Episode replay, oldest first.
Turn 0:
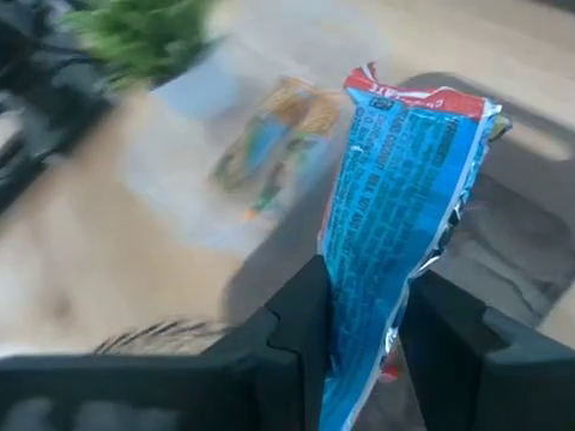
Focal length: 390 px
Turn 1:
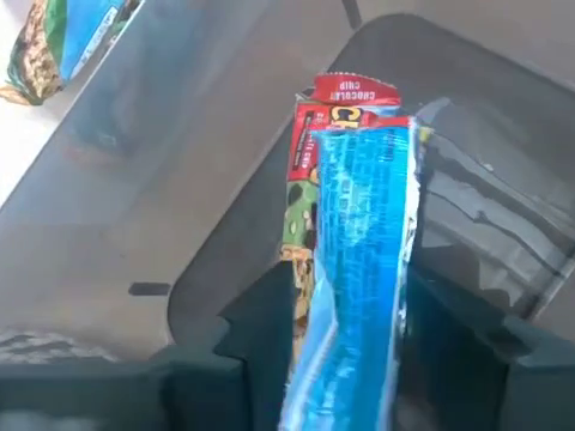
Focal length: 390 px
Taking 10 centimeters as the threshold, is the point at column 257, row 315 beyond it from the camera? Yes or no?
No
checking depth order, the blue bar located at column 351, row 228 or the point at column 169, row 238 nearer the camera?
The blue bar located at column 351, row 228
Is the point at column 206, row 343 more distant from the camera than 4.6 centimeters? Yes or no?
Yes
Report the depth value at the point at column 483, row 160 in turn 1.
13.9 centimeters
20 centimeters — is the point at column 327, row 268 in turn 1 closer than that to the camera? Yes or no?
Yes
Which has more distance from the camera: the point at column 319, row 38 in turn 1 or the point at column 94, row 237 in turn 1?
The point at column 94, row 237 in turn 1
